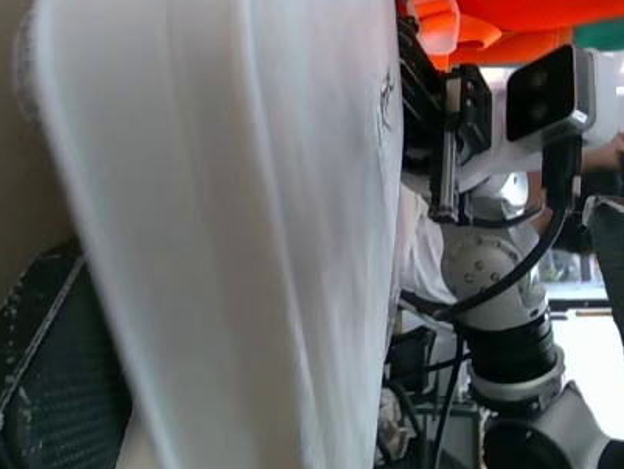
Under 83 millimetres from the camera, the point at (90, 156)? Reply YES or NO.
YES
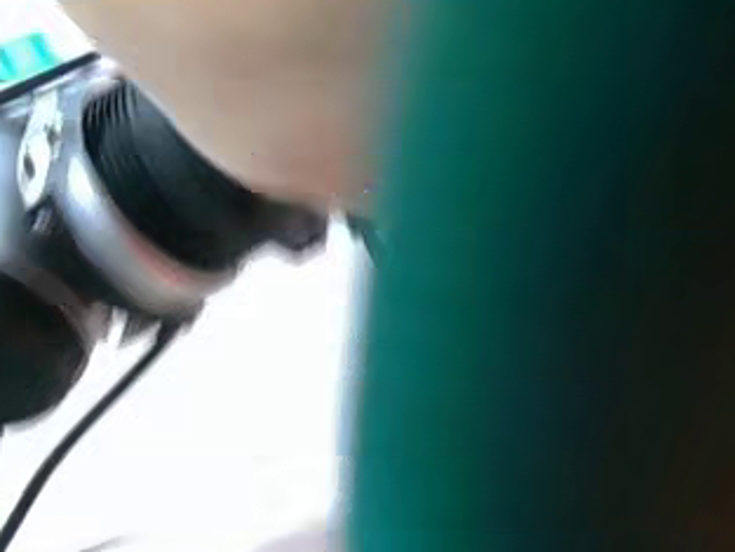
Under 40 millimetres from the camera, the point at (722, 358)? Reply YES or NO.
NO
